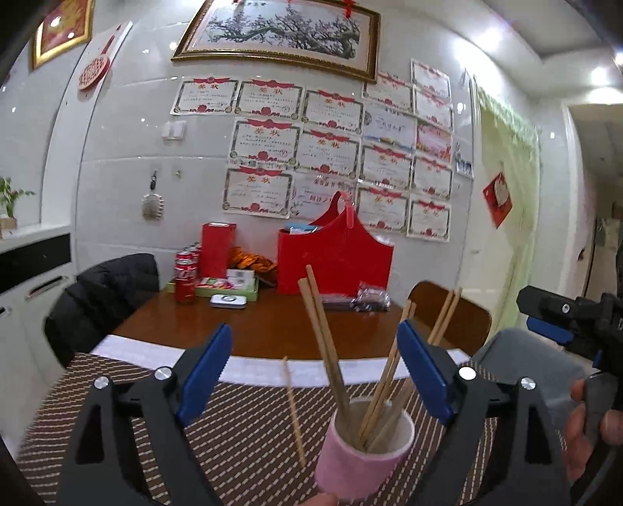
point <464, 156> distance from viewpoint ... 41.3in
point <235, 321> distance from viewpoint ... 21.7in
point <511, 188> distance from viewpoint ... 51.4in
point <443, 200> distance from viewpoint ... 42.2in
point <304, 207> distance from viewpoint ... 37.3in
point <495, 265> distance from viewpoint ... 55.5in
